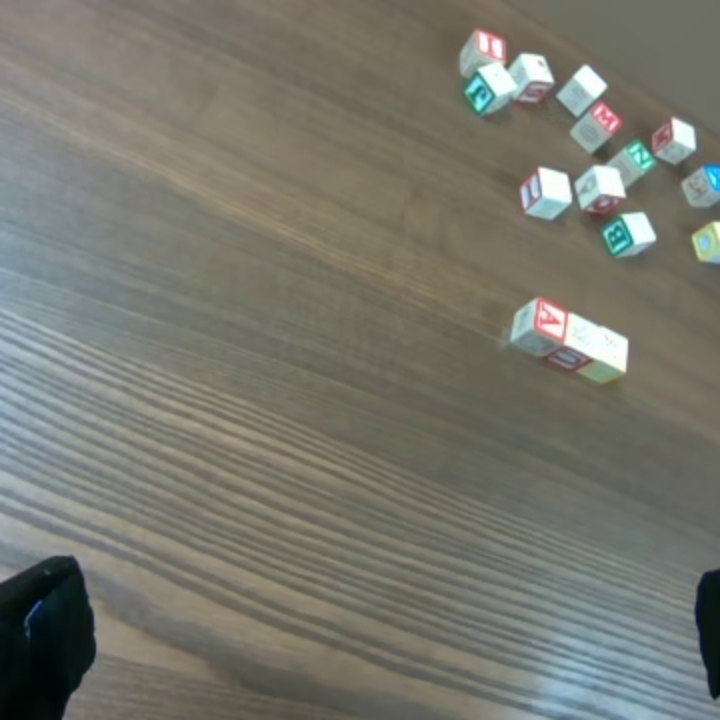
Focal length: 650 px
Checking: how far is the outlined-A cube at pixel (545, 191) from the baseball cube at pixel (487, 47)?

That's roughly 148mm.

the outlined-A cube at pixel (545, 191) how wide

Just about 42mm.

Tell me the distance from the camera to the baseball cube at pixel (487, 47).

About 573mm.

